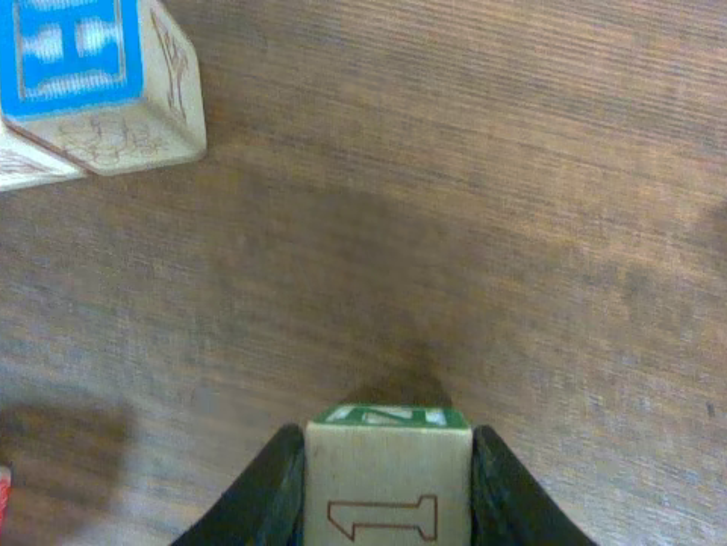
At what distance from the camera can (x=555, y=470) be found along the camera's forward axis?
114 mm

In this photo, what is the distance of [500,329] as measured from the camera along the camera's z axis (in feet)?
0.392

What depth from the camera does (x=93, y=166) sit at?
12.8cm

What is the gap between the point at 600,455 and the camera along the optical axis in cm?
11.4

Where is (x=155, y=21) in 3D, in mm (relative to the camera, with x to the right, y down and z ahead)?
(-45, -55, 108)

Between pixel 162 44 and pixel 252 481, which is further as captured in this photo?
pixel 162 44

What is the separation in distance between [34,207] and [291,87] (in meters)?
0.076

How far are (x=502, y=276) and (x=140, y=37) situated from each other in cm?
9.6

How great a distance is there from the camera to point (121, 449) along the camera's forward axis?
12.3cm

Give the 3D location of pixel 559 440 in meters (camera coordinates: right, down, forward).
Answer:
(0.047, 0.040, 0.115)

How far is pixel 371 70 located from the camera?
0.431 ft

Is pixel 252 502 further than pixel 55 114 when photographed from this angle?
No

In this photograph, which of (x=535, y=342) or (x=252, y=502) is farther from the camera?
(x=535, y=342)

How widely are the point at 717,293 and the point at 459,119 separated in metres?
0.077

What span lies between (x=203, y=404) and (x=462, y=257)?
7.4 centimetres

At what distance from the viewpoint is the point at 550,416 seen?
0.380 ft

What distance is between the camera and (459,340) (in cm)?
12.0

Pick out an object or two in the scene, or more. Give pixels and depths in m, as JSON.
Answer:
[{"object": "green-edged block", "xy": [386, 505], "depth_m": 0.082}, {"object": "table", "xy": [511, 228], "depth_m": 0.123}]
